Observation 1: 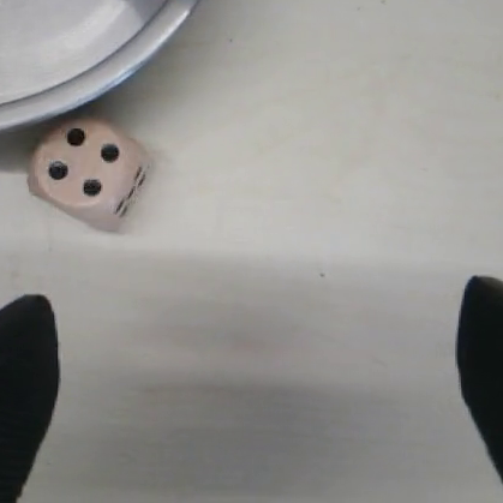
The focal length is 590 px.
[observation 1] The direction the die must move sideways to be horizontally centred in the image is right.
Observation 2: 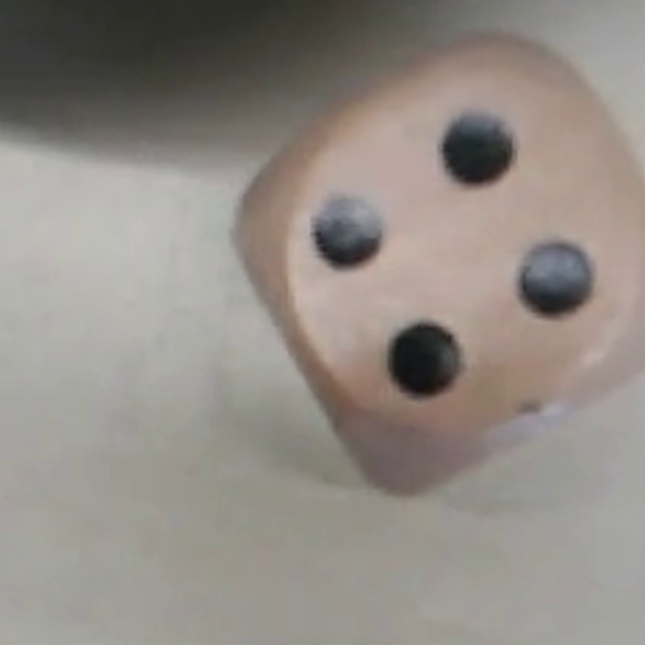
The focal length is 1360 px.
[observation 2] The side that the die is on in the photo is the right.
